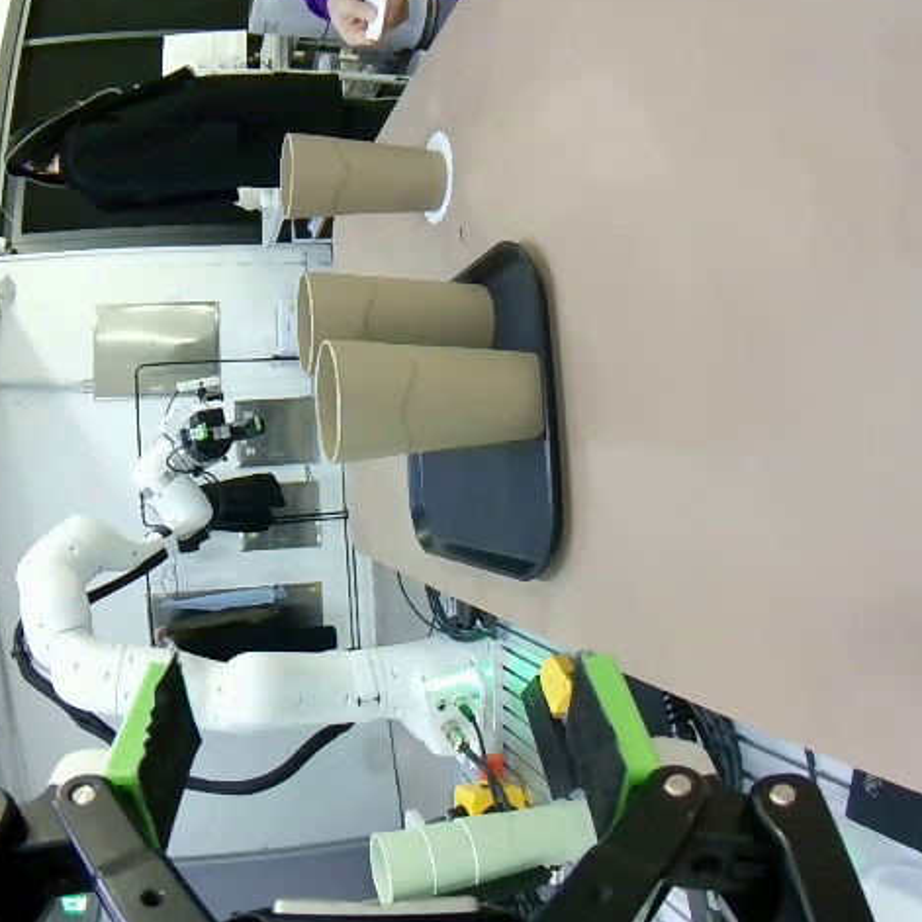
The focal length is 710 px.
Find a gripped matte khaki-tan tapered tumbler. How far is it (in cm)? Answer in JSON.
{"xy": [386, 398], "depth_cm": 45.6}
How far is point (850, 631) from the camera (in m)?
0.245
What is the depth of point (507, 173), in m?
0.531
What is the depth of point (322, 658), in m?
1.004
